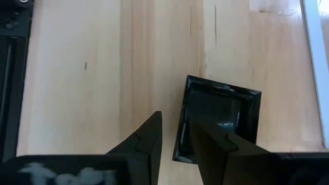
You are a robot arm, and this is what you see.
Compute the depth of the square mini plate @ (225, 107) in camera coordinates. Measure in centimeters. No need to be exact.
I'd estimate 13 cm.
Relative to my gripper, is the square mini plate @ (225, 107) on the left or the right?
Right, that's it.
